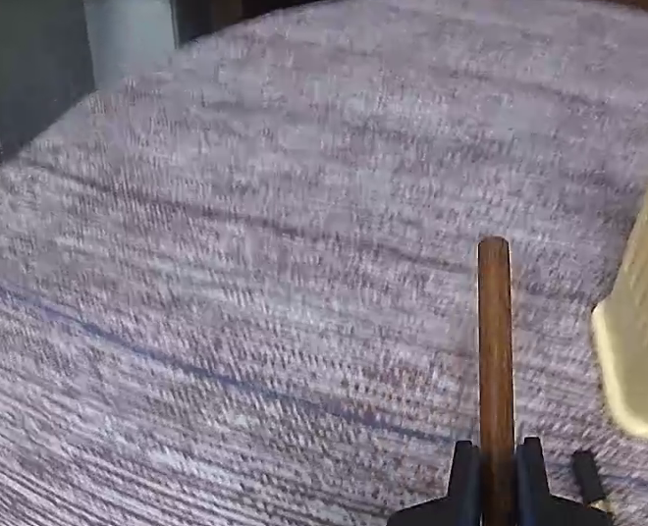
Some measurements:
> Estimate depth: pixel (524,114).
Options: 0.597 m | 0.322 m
0.322 m
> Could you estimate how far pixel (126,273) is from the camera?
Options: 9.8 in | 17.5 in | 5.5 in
9.8 in
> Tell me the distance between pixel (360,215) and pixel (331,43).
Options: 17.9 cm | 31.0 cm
17.9 cm
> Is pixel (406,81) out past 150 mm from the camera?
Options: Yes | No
Yes
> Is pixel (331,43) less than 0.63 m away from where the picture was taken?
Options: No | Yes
Yes
